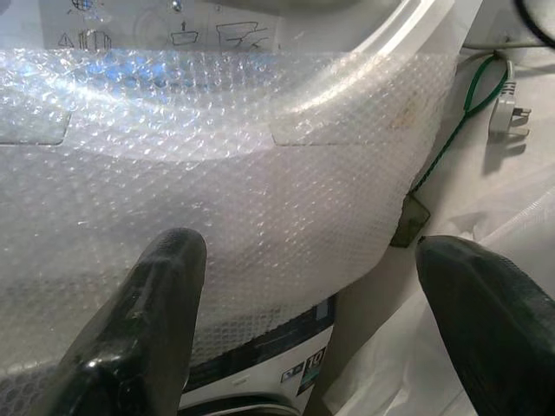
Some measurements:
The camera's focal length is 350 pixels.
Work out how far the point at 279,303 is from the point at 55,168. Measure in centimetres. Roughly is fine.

approx. 27 centimetres

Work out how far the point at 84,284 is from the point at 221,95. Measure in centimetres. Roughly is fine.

approx. 17 centimetres

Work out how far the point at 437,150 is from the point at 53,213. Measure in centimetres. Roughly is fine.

approx. 49 centimetres

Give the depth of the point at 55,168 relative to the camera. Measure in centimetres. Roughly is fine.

approx. 20 centimetres

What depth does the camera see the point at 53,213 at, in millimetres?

approx. 216 millimetres

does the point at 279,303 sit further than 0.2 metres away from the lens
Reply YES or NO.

YES

